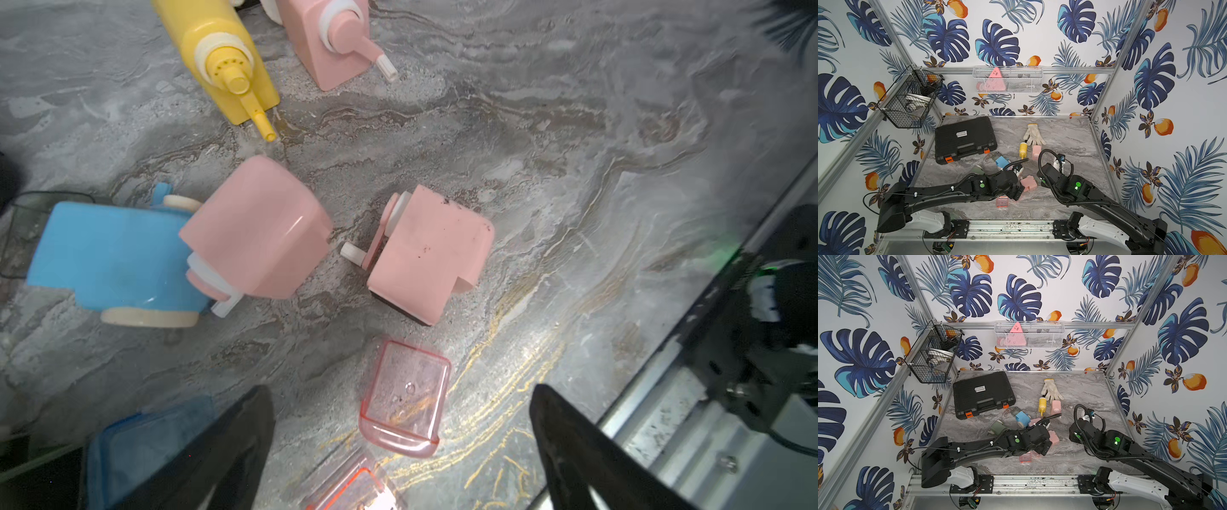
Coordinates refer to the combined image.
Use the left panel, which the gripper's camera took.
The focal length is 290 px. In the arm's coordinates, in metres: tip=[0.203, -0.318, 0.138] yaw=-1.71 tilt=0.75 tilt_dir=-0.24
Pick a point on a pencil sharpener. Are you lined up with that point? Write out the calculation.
Pencil sharpener: at (428, 255)
Where the gripper would land if lowered straight down: (389, 366)
Error right in the picture ≈ 0.023 m
Error up in the picture ≈ 0.064 m
Picture right, in the arm's axes = (cos(yaw), sin(yaw)) = (cos(-1.71), sin(-1.71)) = (-0.139, -0.990)
Picture up, in the arm's axes = (-sin(yaw), cos(yaw)) = (0.990, -0.139)
Move = error right × picture right + error up × picture up = 0.023 × (-0.139, -0.990) + 0.064 × (0.990, -0.139) = (0.060, -0.032) m
Target = tip + move = (0.203, -0.318) + (0.060, -0.032) = (0.263, -0.350) m
Length of the move = √(0.060² + (-0.032)²) = 0.068 m
Lined up (within 0.02 m)? 0.068 ≥ 0.02, so no
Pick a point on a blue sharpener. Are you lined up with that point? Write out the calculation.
Blue sharpener: at (114, 255)
Where the gripper would land if lowered straight down: (389, 366)
Error right in the picture ≈ -0.160 m
Error up in the picture ≈ 0.061 m
Picture right, in the arm's axes = (cos(yaw), sin(yaw)) = (cos(-1.71), sin(-1.71)) = (-0.139, -0.990)
Picture up, in the arm's axes = (-sin(yaw), cos(yaw)) = (0.990, -0.139)
Move = error right × picture right + error up × picture up = -0.160 × (-0.139, -0.990) + 0.061 × (0.990, -0.139) = (0.083, 0.150) m
Target = tip + move = (0.203, -0.318) + (0.083, 0.150) = (0.286, -0.168) m
Length of the move = √(0.083² + 0.150²) = 0.171 m
Lined up (within 0.02 m)? 0.171 ≥ 0.02, so no
